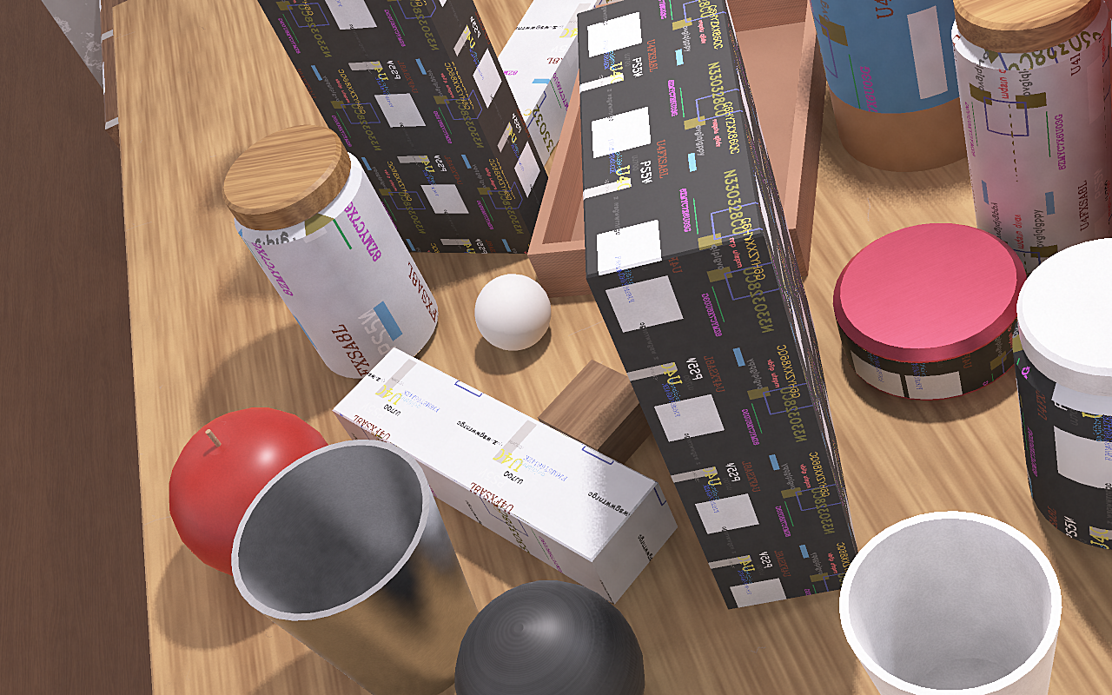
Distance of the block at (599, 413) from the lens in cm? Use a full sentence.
From the viewpoint of this photo, the block at (599, 413) is 63.6 cm away.
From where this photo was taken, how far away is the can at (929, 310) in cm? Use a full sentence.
From the lens, the can at (929, 310) is about 59.8 cm away.
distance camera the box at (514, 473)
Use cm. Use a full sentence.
The camera sees the box at (514, 473) at a depth of 61.0 cm.
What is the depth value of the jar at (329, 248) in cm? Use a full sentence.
The photo places the jar at (329, 248) at a depth of 66.4 cm.
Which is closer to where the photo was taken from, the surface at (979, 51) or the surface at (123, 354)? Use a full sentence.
Of the two, the surface at (979, 51) and the surface at (123, 354), the one nearest the camera is the surface at (979, 51).
